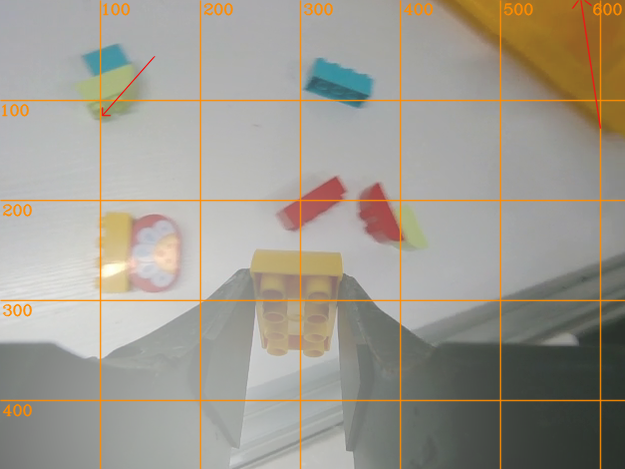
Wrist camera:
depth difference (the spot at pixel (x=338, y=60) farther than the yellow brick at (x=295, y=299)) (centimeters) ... 27.7
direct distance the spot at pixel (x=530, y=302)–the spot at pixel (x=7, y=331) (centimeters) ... 52.9
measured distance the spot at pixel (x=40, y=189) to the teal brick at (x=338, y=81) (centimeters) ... 28.1
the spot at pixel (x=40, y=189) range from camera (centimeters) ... 32.0
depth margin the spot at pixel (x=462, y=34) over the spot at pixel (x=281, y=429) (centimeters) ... 11.0
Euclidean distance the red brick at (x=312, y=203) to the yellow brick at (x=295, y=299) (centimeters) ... 22.2
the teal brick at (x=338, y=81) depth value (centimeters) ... 38.2
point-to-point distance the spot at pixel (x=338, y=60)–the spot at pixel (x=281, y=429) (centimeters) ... 37.9
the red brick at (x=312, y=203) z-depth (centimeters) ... 35.9
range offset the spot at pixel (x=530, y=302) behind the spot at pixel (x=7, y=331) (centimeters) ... 16.6
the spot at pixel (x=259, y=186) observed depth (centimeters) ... 37.8
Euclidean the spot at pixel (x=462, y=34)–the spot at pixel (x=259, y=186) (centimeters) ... 32.1
